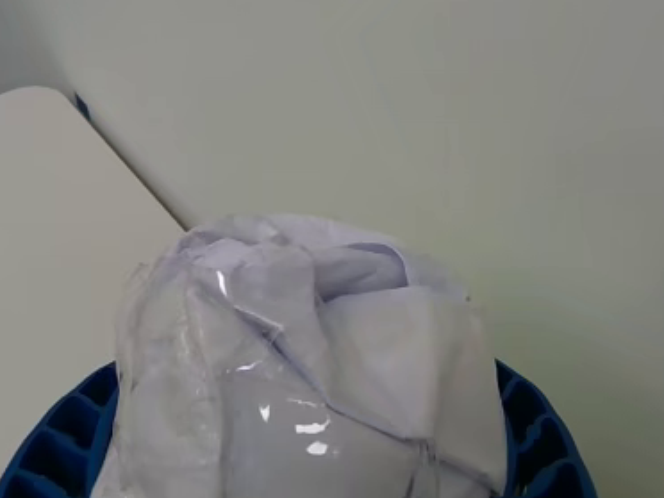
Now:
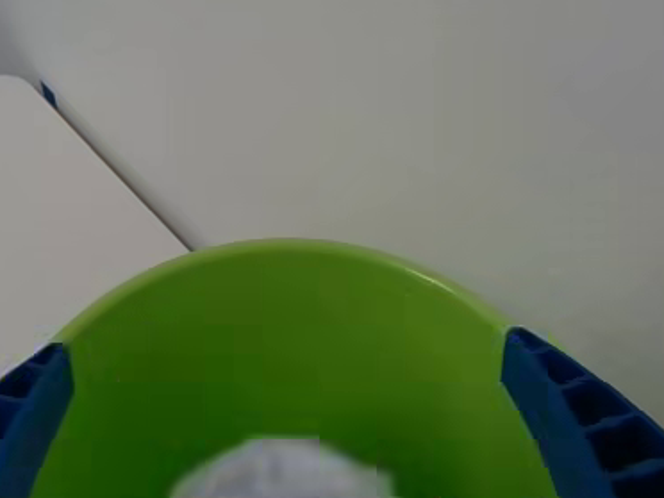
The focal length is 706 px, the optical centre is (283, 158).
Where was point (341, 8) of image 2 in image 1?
[361, 60]
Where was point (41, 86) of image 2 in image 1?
[75, 97]
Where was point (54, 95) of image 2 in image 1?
[87, 106]
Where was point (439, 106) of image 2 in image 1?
[453, 160]
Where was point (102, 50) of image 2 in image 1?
[134, 72]
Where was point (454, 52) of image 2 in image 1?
[467, 113]
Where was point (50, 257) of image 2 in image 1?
[83, 271]
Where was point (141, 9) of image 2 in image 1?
[171, 39]
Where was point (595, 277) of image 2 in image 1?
[598, 331]
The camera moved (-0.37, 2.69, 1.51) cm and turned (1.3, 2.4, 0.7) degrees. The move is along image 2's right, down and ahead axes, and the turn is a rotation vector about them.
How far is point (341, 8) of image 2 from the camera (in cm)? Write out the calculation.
Same point in image 1: (361, 60)
Lens distortion: small
Without the rotation = (361, 60) rotated by (-1.3, -2.4, -0.7) degrees = (330, 76)
Parallax in y = 76 - 8 = 68 px
Pixels from centre = 76 - 158 = -82 px
Depth = (focal length * move down - pixels from centre * move ahead) / parallax = (706 * 2.69 - (-82) * 1.51) / 68 = (1899.14 - (-123.82)) / 68 = 2022.96 / 68 = 29.7 cm
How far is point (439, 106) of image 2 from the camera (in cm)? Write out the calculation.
Same point in image 1: (453, 160)
Lens distortion: small
Without the rotation = (453, 160) rotated by (-1.3, -2.4, -0.7) degrees = (422, 174)
Parallax in y = 174 - 106 = 68 px
Pixels from centre = 174 - 158 = 16 px
Depth = (focal length * move down - pixels from centre * move ahead) / parallax = (706 * 2.69 - 16 * 1.51) / 68 = (1899.14 - 24.16) / 68 = 1874.98 / 68 = 27.6 cm
